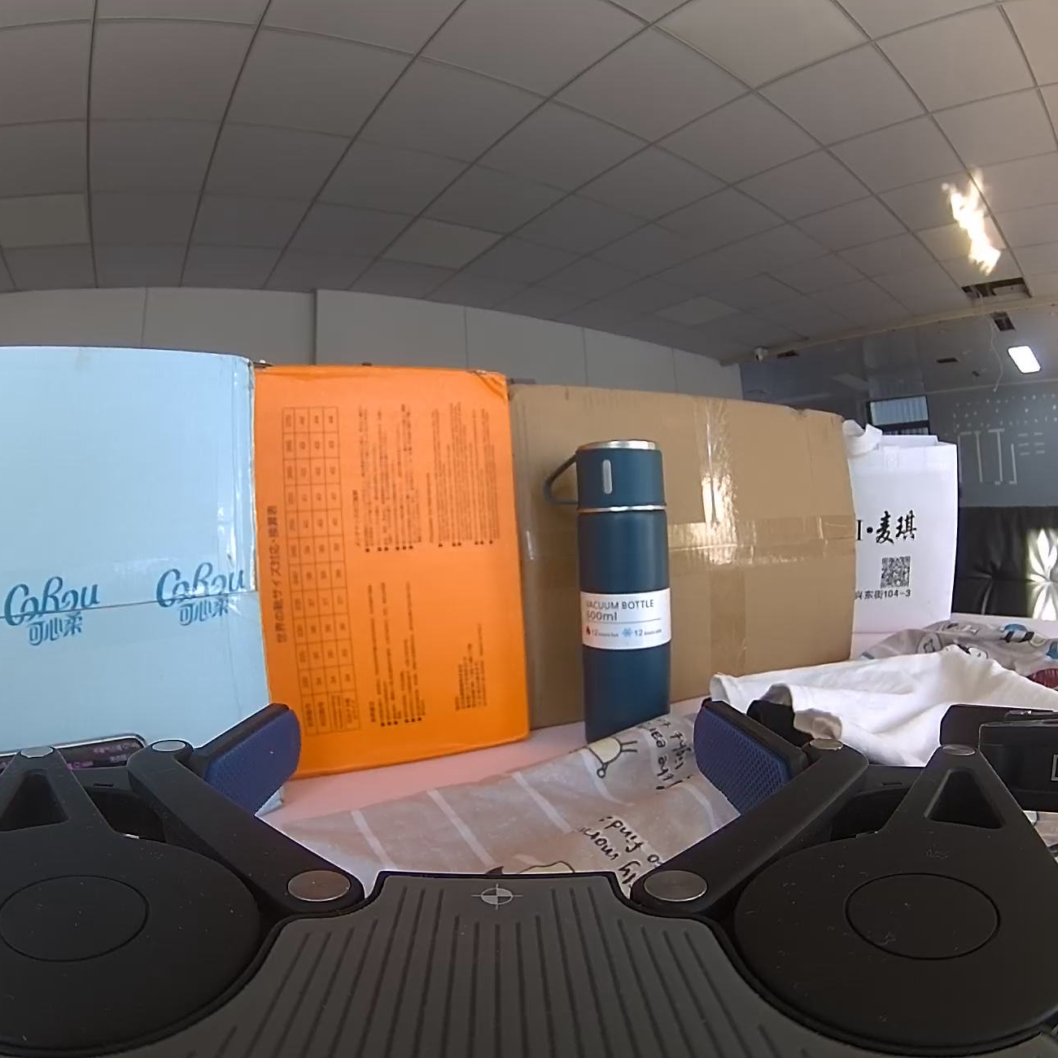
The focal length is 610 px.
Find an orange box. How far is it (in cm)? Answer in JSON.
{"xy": [392, 562], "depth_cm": 41.8}
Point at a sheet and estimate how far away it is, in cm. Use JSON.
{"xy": [498, 806], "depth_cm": 31.6}
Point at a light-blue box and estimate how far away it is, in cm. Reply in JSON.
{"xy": [42, 554], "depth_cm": 24.2}
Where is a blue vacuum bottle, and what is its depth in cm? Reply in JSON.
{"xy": [624, 587], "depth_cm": 41.3}
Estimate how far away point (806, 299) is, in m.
4.026
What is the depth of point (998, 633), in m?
0.454
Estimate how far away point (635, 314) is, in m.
4.605
